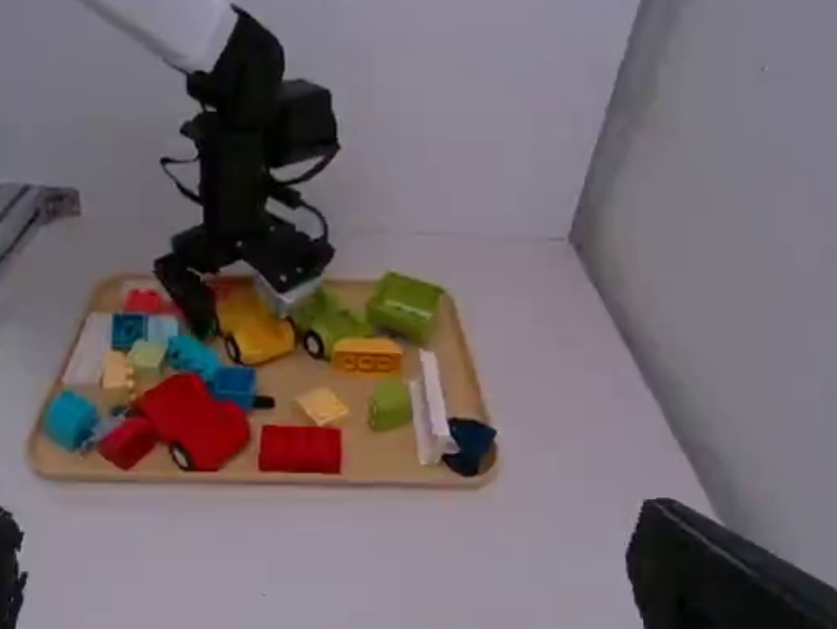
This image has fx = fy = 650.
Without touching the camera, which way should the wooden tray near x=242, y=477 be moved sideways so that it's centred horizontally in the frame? Right.
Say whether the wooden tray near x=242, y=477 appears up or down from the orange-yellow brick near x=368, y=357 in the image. Down.
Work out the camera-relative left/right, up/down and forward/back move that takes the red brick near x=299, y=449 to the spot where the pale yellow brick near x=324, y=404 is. Right: 1.9 centimeters, up: 2.8 centimeters, forward: 4.2 centimeters.
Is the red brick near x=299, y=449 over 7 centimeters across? Nope.
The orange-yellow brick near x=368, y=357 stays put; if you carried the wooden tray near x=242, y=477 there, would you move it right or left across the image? Right.
